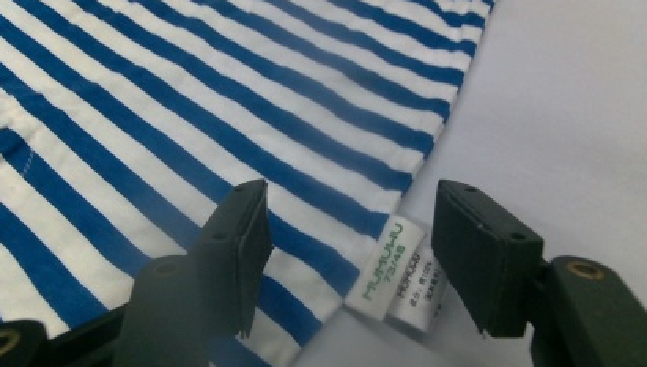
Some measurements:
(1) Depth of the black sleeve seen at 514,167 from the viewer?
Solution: I don't see any black sleeve in this image.
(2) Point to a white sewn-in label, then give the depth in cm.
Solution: 384,270, 10.5 cm
